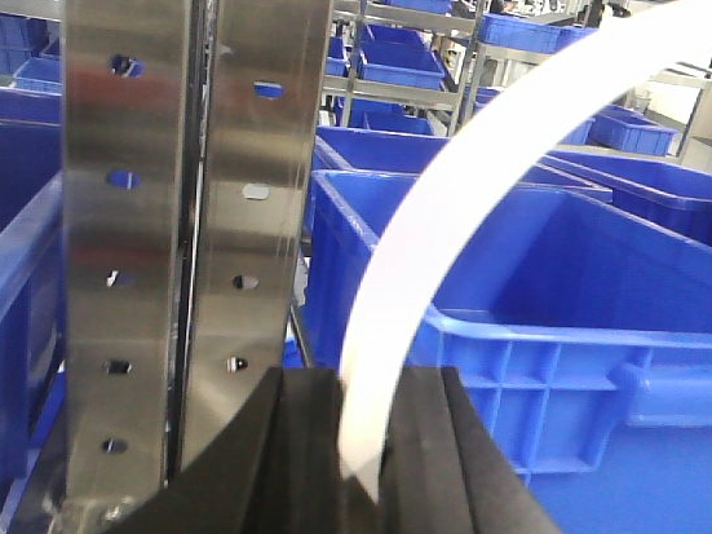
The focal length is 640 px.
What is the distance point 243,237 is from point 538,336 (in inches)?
5.82

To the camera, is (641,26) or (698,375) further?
(698,375)

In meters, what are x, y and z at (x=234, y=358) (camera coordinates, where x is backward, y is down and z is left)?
(-0.327, 0.046, 0.061)

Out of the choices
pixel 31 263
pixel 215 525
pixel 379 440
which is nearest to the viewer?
pixel 215 525

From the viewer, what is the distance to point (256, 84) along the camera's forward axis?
27.0 cm

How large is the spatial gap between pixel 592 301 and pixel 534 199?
143 millimetres

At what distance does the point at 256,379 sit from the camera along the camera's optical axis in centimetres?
33.8

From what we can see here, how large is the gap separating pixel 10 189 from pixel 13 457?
1.072ft

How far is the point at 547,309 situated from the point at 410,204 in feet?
2.312

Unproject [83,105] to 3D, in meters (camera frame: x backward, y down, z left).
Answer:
(-0.251, -0.064, 0.108)

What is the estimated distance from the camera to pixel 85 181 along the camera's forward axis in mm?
266

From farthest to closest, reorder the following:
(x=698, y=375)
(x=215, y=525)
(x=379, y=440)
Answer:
(x=698, y=375)
(x=379, y=440)
(x=215, y=525)

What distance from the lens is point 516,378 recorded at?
324 millimetres

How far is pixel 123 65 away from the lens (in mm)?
250

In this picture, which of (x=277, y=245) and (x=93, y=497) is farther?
(x=93, y=497)

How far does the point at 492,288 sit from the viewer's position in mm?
786

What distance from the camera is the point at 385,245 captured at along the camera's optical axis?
0.341 feet

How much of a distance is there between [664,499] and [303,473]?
1.143 ft

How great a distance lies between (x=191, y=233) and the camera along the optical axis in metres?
0.299

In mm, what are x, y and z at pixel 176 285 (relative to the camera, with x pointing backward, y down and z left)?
(-300, 8, 84)

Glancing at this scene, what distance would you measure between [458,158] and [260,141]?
197mm

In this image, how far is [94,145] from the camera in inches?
10.23
